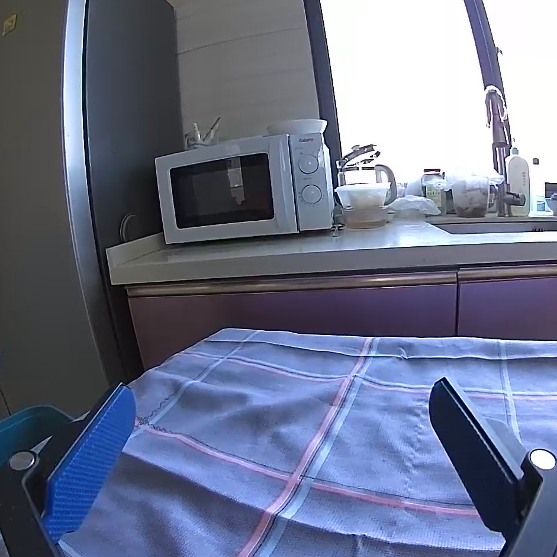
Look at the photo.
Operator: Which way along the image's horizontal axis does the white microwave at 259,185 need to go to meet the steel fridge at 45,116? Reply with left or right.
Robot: Left.
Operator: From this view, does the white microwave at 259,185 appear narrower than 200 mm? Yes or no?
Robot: No.
